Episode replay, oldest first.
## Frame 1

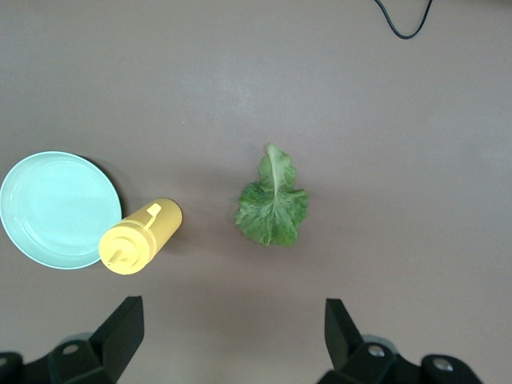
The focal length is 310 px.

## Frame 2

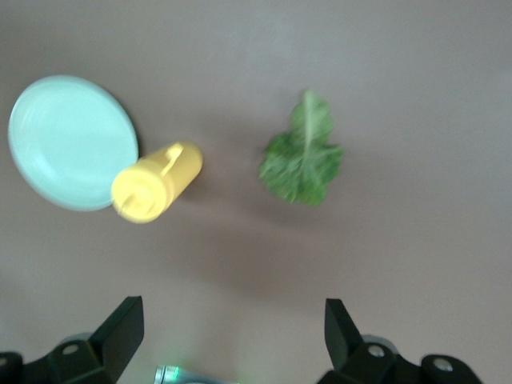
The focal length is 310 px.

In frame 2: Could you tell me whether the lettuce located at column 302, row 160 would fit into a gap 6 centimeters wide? no
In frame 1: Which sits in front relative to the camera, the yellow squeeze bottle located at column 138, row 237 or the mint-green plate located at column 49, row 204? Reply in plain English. The yellow squeeze bottle is nearer.
